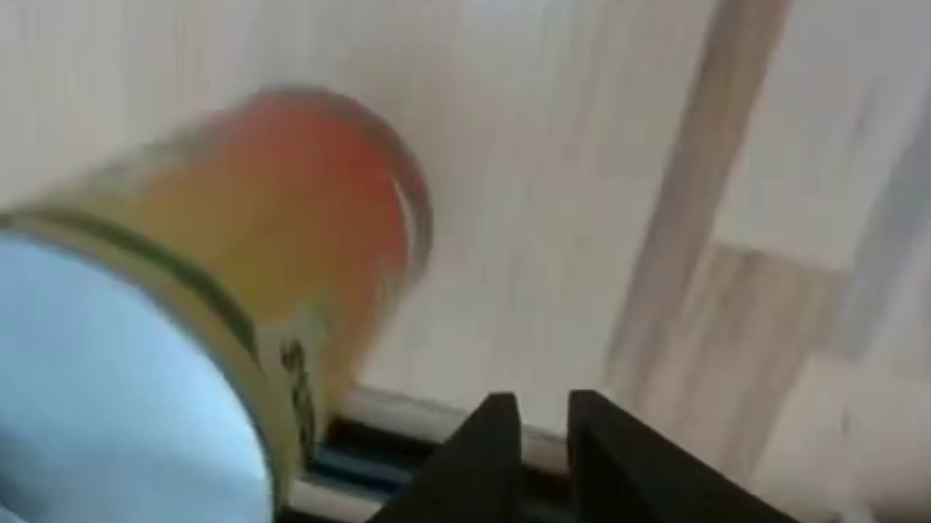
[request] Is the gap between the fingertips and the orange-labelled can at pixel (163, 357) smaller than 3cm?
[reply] no
